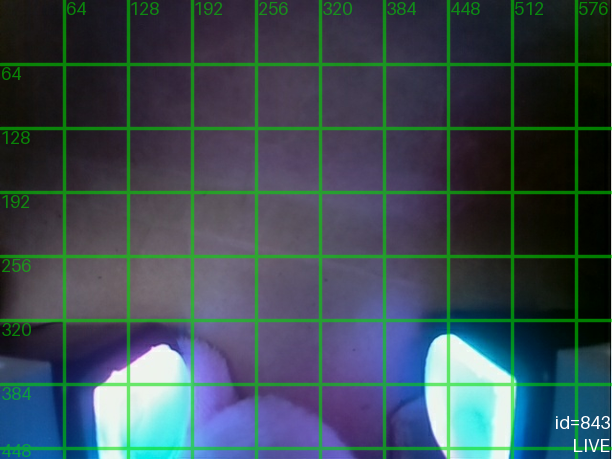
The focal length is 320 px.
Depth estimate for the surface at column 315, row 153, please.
roughly 80 mm

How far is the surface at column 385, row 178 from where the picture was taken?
roughly 79 mm

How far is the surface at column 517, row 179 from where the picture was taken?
roughly 77 mm

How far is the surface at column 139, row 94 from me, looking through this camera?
roughly 81 mm

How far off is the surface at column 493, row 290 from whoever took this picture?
roughly 77 mm

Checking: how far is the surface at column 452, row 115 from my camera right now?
roughly 77 mm

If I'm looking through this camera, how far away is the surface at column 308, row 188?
roughly 80 mm

